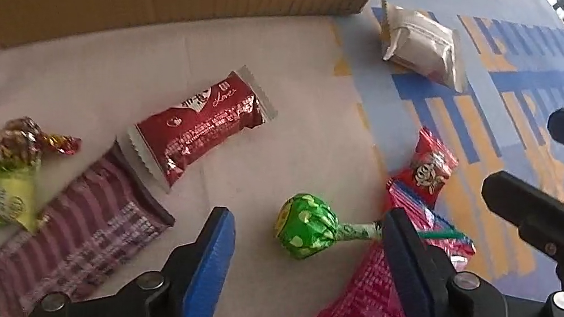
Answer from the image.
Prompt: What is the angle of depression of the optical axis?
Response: 66°.

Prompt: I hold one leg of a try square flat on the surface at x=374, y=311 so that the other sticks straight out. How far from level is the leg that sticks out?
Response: 85°.

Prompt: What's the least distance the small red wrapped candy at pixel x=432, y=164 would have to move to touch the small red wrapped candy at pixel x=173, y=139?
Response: 6.3 centimetres.

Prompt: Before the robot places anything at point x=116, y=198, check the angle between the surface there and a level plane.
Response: 6°.

